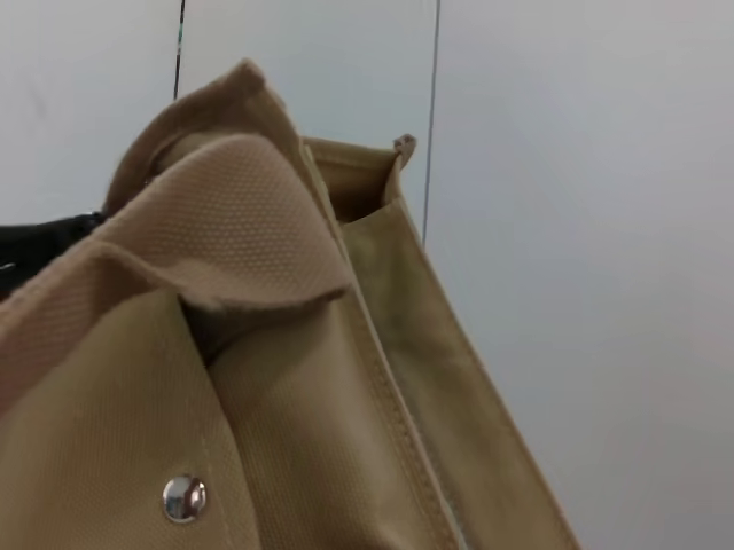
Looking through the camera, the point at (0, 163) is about 728 mm away.
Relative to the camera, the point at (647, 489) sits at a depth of 505 mm.
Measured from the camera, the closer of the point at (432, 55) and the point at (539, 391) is the point at (539, 391).
